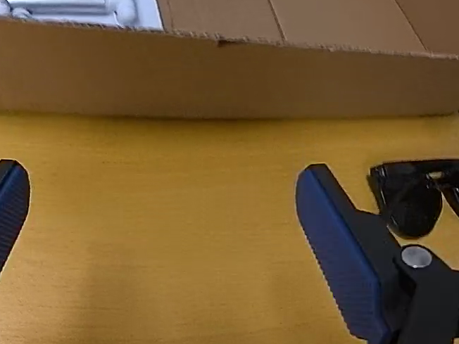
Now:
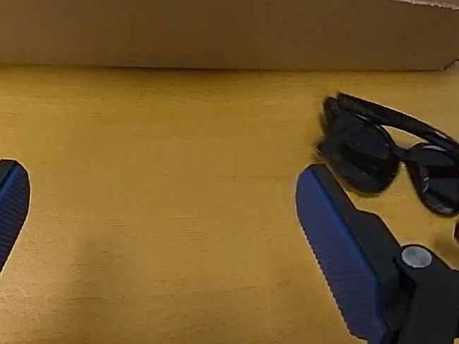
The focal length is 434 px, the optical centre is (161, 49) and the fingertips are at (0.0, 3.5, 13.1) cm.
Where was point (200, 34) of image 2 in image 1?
[229, 90]
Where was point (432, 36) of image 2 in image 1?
[450, 83]
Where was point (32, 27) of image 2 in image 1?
[66, 81]
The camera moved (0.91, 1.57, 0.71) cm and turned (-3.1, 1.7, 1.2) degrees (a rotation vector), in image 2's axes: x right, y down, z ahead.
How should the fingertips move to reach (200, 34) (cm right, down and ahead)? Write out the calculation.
In image 1: (229, 90)
Lens distortion: small
Without the rotation = (229, 90) rotated by (3.1, -1.7, -1.2) degrees = (216, 65)
Disparity in y = 65 - 34 = 31 px
Pixels from centre = 65 - 49 = 16 px
Depth = (focal length * move down - pixels from centre * move ahead) / disparity = (434 * 1.57 - 16 * 0.71) / 31 = (681.38 - 11.36) / 31 = 670.02 / 31 = 21.6 cm
Right of the camera = (x - centre x) * depth / focal length = (200 - 161) * 21.6 / 434 = 1.9 cm
Down from the camera = (y - centre y) * depth / focal length = (34 - 49) * 21.6 / 434 = -0.7 cm
From the fingertips = (right, down, depth) - fingertips = (1.9, -0.7, 21.6) - (0.0, 3.5, 13.1) = (1.9, -4.2, 8.5) cm
Would the fingertips close on that exact spot? no
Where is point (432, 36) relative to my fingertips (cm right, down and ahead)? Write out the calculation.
In image 1: (450, 83)
Lens distortion: too large to triangulate
Depth by eye: about 25.6 cm
Right of the camera: about 18.7 cm
Down from the camera: about -0.8 cm
From the fingertips = (right, down, depth) - fingertips = (18.7, -0.8, 25.6) - (0.0, 3.5, 13.1) = (18.7, -4.3, 12.5) cm
Would the fingertips close on that exact spot? no
